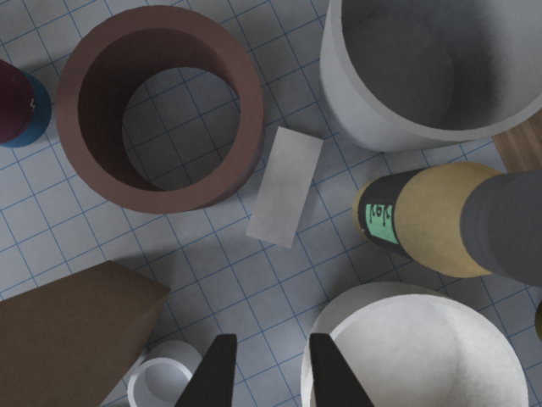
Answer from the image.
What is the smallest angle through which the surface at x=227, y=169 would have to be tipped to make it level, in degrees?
0

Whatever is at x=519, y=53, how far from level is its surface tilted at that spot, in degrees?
87

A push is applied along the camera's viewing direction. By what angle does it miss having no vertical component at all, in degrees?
89

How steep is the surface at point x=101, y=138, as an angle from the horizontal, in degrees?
90

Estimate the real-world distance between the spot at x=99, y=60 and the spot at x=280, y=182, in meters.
0.11

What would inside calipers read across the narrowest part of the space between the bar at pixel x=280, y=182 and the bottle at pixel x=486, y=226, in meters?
0.03

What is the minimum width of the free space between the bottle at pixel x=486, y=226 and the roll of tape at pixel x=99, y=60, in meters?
0.06

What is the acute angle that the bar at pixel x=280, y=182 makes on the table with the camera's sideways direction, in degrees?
73

